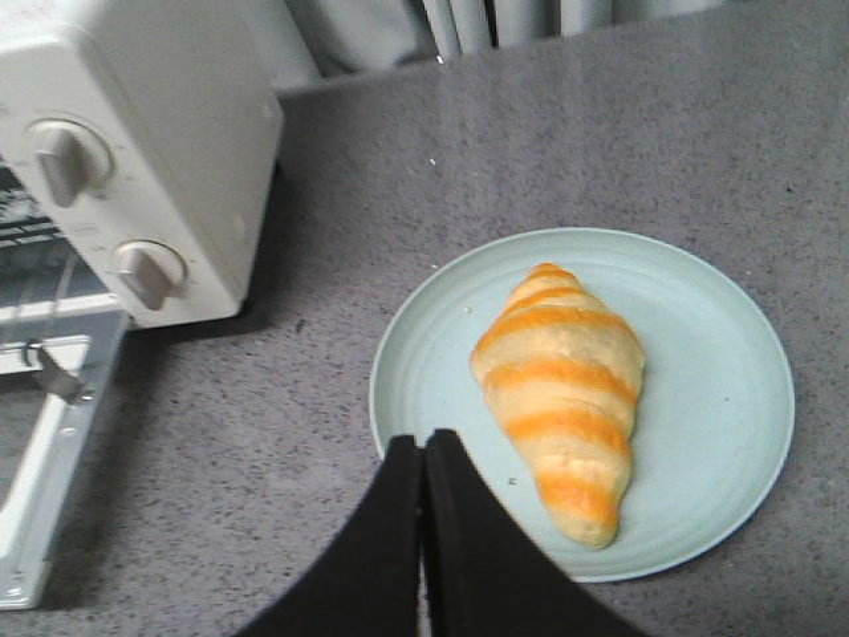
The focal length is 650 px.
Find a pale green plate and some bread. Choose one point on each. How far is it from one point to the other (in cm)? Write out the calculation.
Pale green plate: pixel (714, 417), depth ≈ 31.3 cm
Bread: pixel (559, 361), depth ≈ 29.8 cm
Offset across the image ≈ 8.1 cm
Depth offset = 31.3 - 29.8 = 1.5 cm
Straight-line distance = sqrt(offset across the image^2 + depth offset^2) = sqrt(8.1^2 + 1.5^2) = 8.2 cm
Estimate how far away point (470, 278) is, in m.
0.381
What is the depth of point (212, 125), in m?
0.373
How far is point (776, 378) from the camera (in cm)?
30.0
